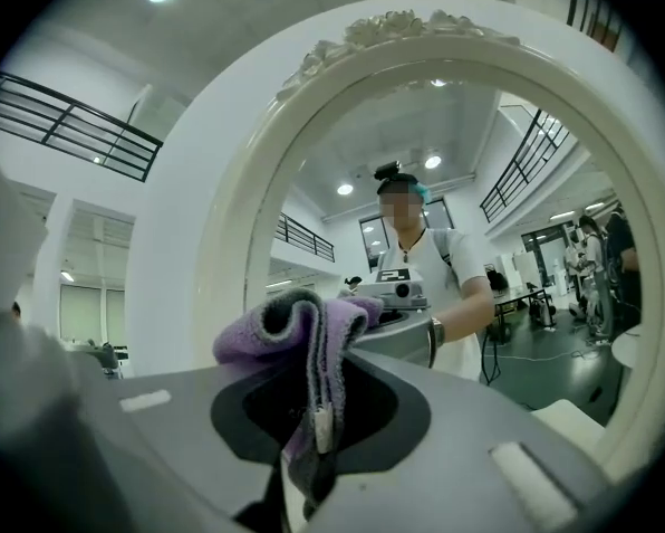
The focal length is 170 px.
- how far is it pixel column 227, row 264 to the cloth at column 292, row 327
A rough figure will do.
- 4in
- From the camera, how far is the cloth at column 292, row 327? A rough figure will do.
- 3in
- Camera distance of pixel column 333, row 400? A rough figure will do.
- 3in
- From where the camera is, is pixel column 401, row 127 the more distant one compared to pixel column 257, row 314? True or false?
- true
